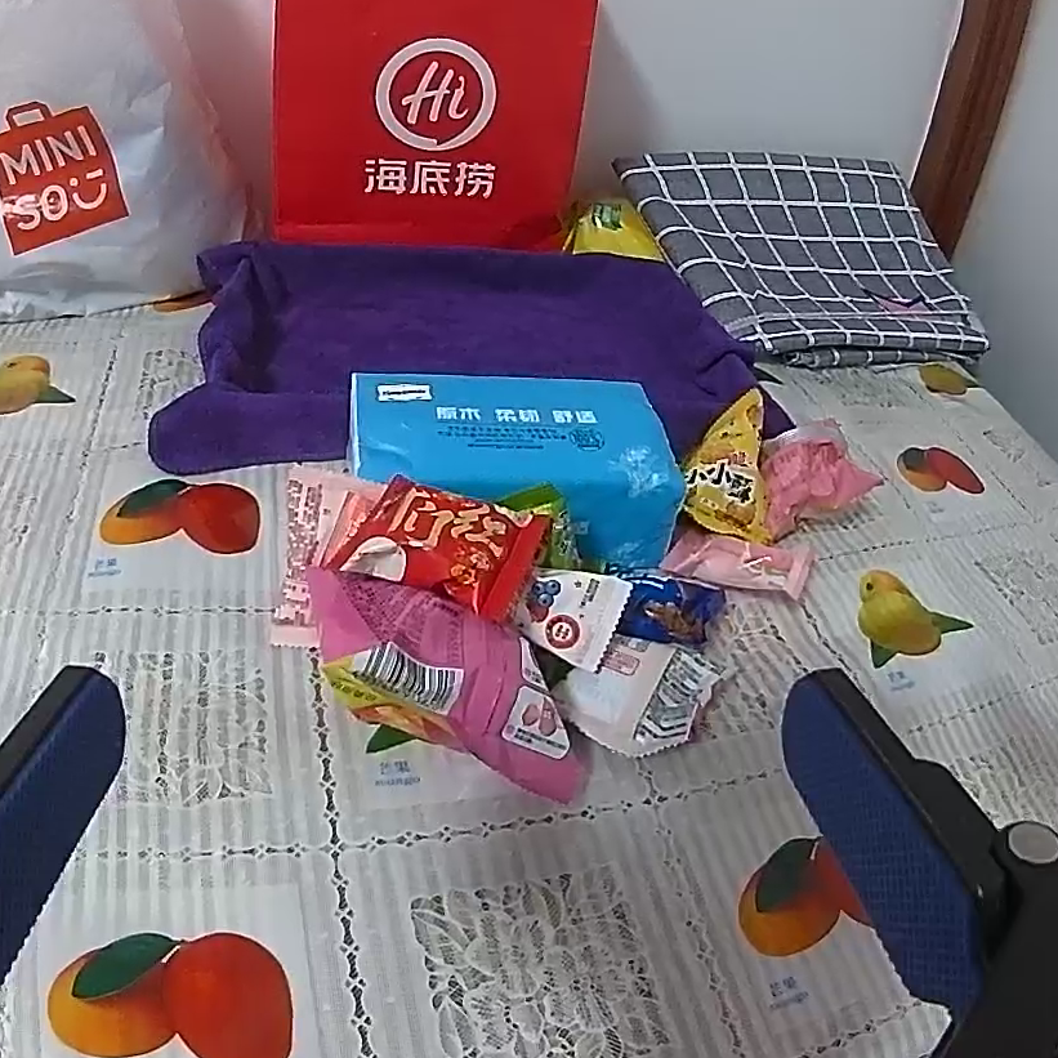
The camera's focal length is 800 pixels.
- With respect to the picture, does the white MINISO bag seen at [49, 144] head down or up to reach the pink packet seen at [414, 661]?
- Down.
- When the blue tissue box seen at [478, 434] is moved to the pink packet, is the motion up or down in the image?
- Down.
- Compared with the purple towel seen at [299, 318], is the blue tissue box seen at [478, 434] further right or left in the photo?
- Right.
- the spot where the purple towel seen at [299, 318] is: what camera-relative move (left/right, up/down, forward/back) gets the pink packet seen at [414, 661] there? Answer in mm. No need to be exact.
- 94mm left, 160mm up and 290mm forward.
